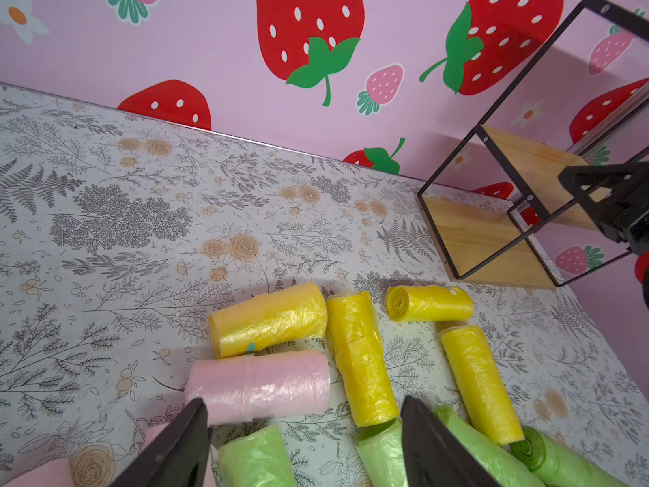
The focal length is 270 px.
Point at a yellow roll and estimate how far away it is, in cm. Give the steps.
Pixel: (274, 318)
Opposite edges: (210, 332), (326, 307)
Size in the image = sqrt((326 - 210)^2 + (332 - 307)^2) = 119 px
True size: about 13.0 cm
Distance = focal length * true size / size in the image = 270 * 13.0 / 119 = 29.5 cm
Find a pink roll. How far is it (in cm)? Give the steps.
Pixel: (247, 388)
Opposite edges: (185, 394), (329, 381)
Size in the image = sqrt((329 - 185)^2 + (394 - 381)^2) = 145 px
True size: about 13.5 cm
Distance = focal length * true size / size in the image = 270 * 13.5 / 145 = 25.1 cm
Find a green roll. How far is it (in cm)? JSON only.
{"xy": [255, 464], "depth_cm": 22.5}
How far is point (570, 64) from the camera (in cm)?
51.6
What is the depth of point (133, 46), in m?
0.393
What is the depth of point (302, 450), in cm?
28.0
